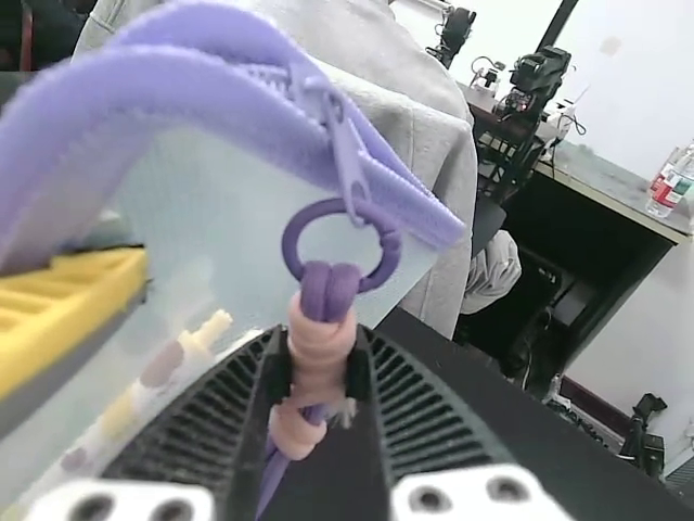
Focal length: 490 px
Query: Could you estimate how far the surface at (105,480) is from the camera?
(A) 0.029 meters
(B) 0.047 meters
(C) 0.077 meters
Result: C
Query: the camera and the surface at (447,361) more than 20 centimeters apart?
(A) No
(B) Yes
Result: B
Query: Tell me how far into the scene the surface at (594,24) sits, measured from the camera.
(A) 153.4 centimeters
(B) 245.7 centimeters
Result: A
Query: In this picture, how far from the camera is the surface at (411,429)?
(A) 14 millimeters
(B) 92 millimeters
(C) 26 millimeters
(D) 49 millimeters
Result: B
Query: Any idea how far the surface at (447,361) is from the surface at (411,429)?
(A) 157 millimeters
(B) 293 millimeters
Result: B
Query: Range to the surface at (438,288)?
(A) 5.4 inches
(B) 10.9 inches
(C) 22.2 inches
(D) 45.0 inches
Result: C
